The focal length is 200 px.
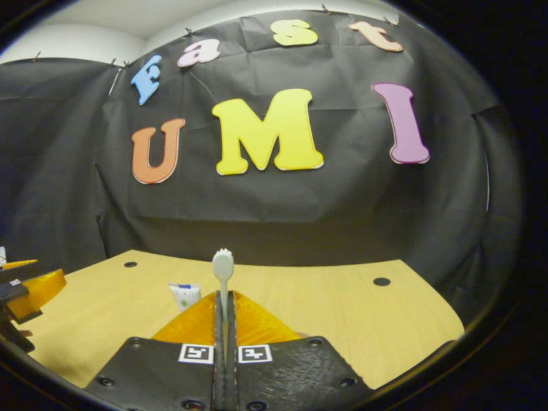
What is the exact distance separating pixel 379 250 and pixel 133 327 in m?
0.716

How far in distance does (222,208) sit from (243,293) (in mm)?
325

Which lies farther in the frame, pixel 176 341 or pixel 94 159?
pixel 94 159

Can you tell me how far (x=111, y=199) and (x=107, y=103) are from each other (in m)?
0.757

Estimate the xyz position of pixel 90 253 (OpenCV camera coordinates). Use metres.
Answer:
(-0.898, 0.289, 0.649)

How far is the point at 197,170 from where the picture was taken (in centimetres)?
67.1

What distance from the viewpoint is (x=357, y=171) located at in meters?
0.554

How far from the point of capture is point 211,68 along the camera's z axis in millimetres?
659

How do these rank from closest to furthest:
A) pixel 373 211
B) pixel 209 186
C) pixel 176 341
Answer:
pixel 176 341
pixel 373 211
pixel 209 186

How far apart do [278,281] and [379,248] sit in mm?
349

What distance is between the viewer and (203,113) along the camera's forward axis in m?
0.671

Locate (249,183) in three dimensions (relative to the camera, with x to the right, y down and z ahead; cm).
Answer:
(-7.8, -8.3, 63.8)

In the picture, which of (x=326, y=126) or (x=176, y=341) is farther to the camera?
(x=326, y=126)

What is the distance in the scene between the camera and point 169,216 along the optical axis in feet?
2.255

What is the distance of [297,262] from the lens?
0.638 metres

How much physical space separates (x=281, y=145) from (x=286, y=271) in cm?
45.7

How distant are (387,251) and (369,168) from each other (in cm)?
31.1

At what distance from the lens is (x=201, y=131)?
673mm

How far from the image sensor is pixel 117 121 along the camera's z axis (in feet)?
2.498

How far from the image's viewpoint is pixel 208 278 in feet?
1.792

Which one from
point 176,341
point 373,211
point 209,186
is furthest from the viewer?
point 209,186

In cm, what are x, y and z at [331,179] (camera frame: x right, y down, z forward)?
(17.6, -8.5, 58.2)

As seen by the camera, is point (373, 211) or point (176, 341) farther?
point (373, 211)
